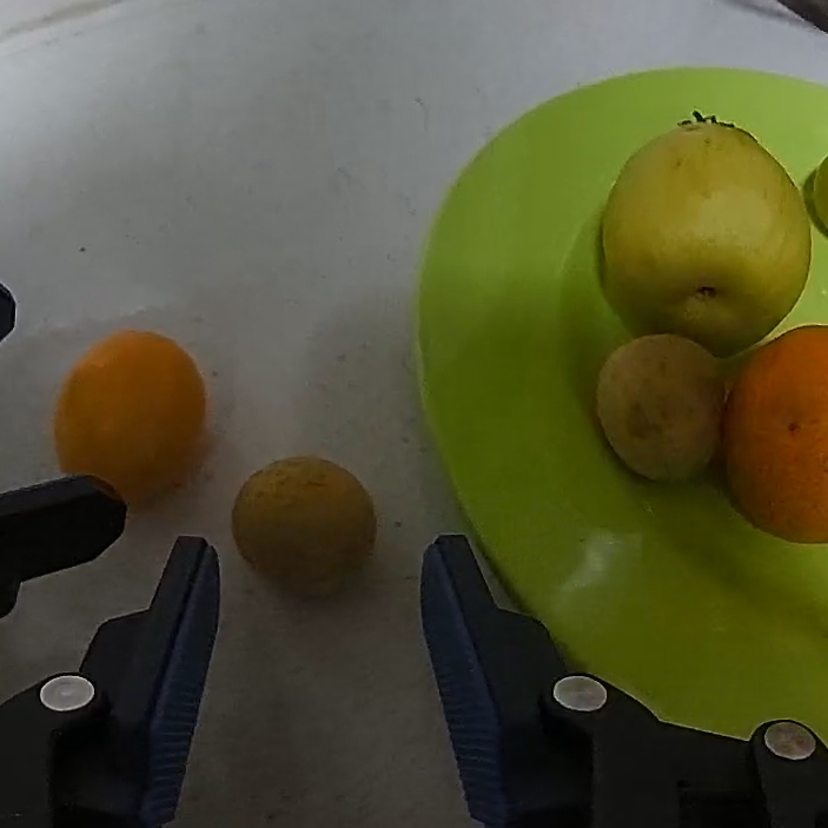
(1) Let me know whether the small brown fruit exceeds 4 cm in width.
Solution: nope
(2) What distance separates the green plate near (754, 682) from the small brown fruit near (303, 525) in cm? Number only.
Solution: 8.6
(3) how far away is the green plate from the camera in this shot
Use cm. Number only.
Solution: 9.9
